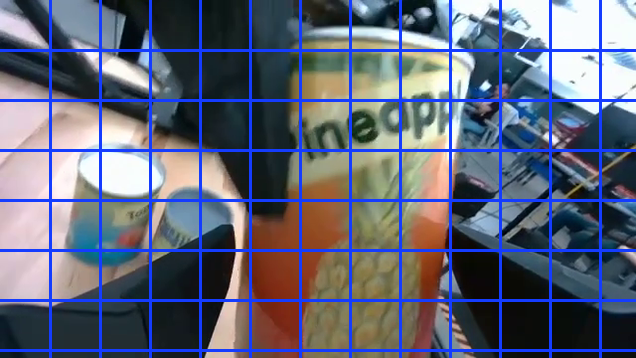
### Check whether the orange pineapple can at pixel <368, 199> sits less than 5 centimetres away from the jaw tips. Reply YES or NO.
YES

